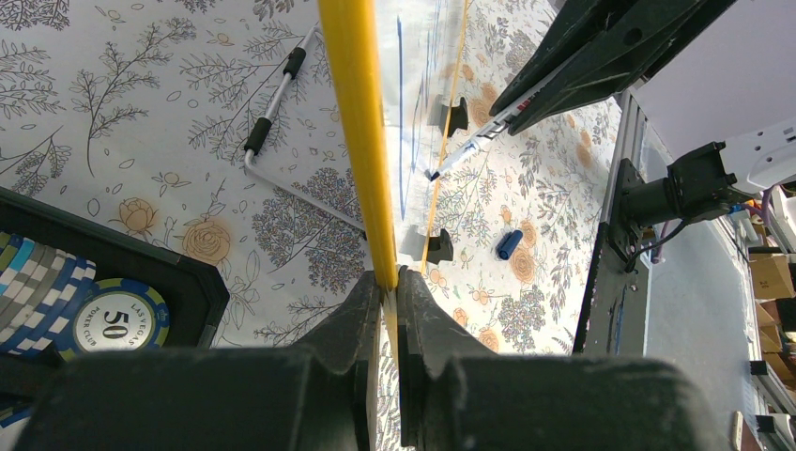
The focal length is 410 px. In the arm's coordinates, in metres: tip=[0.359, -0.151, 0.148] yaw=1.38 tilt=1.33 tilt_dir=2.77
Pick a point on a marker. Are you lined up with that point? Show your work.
Marker: pixel (507, 113)
Going straight down, the gripper lands at: (270, 328)
Gap right in the picture ≈ 0.086 m
Gap up in the picture ≈ 0.118 m
Picture right, in the arm's axes = (cos(yaw), sin(yaw)) = (cos(1.38), sin(1.38)) = (0.190, 0.982)
Picture up, in the arm's axes = (-sin(yaw), cos(yaw)) = (-0.982, 0.190)
Move = gap right × picture right + gap up × picture up = 0.086 × (0.190, 0.982) + 0.118 × (-0.982, 0.190) = (-0.100, 0.107) m
New position = tip + move = (0.359, -0.151) + (-0.100, 0.107) = (0.259, -0.044) m
Length of the move = √((-0.100)² + 0.107²) = 0.146 m
Lined up (within 0.02 m)? 0.146 ≥ 0.02, so no
